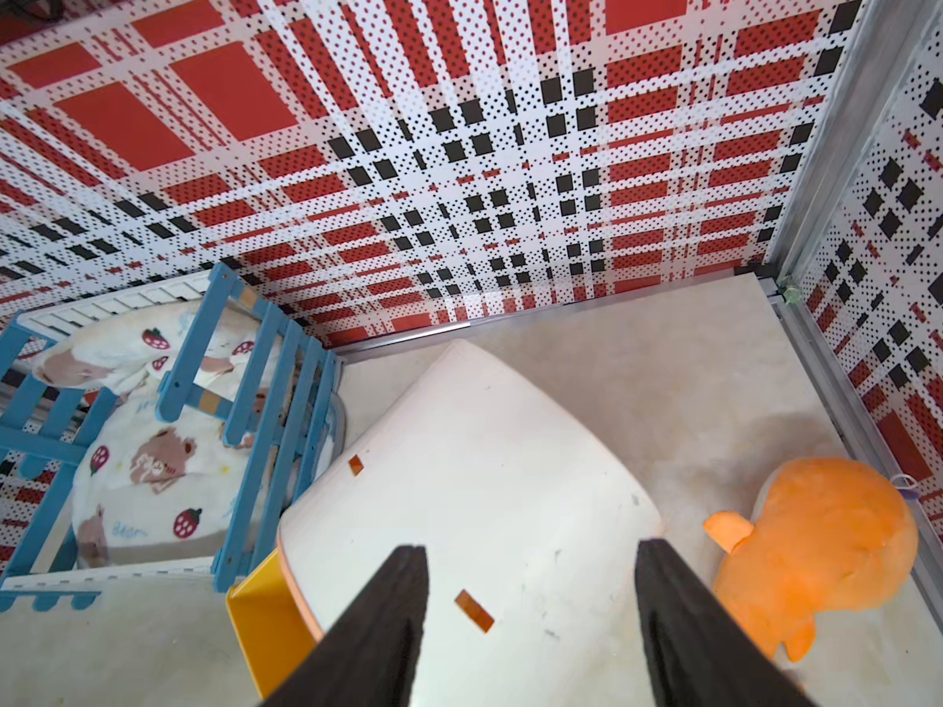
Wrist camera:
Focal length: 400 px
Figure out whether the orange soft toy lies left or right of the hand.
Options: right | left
right
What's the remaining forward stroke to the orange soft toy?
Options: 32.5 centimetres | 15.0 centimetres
15.0 centimetres
